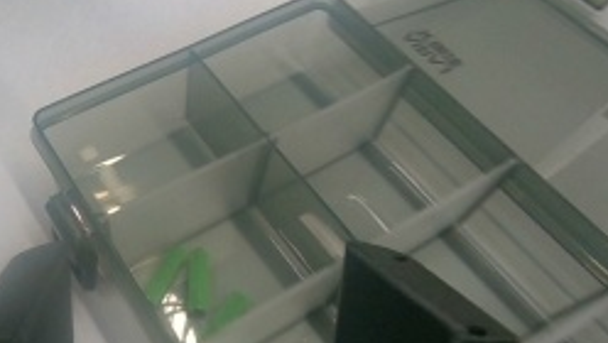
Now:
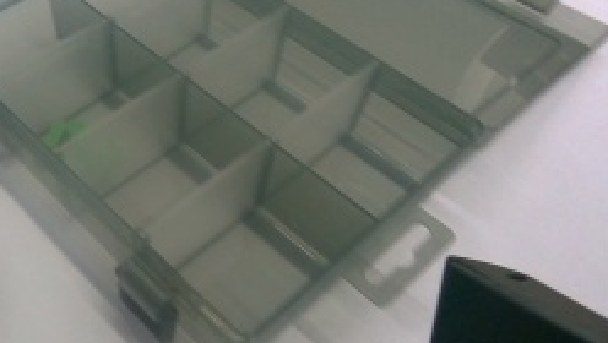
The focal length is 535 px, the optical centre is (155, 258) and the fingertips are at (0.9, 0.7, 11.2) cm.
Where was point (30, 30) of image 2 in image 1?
[156, 109]
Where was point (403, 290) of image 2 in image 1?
out of view
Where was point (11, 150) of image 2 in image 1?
[111, 278]
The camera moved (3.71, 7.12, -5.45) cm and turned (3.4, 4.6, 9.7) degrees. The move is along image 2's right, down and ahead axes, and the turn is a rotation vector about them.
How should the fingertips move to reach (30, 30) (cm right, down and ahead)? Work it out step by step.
Match in image 1: (156, 109)
Lens distortion: small
With the camera's turn undone = (156, 109) rotated by (-3.4, -4.6, -9.7) degrees = (91, 147)
Disparity in y = 147 - 30 = 117 px
Pixels from centre = 147 - 258 = -111 px
Depth = (focal length * move down - pixels from centre * move ahead) / disparity = (535 * 7.12 - (-111) * (-5.45)) / 117 = (3809.2 - 604.95) / 117 = 3204.25 / 117 = 27.4 cm
Right of the camera ≈ -6.5 cm
Down from the camera ≈ -11.8 cm
Offset = (right, down, depth) - fingertips = (-6.5, -11.8, 27.4) - (0.9, 0.7, 11.2) = (-7.4, -12.5, 16.2) cm
Between the fingers? no
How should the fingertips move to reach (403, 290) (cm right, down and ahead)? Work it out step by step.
Match in image 1: out of view, so can't triangulate
Depth by eye ≈ 20.9 cm
Right of the camera = (x - centre x) * depth / focal length = (403 - 155) * 20.9 / 535 = 9.7 cm
Down from the camera = (y - centre y) * depth / focal length = (290 - 258) * 20.9 / 535 = 1.3 cm
Offset = (right, down, depth) - fingertips = (9.7, 1.3, 20.9) - (0.9, 0.7, 11.2) = (8.8, 0.6, 9.7) cm
Between the fingers? no
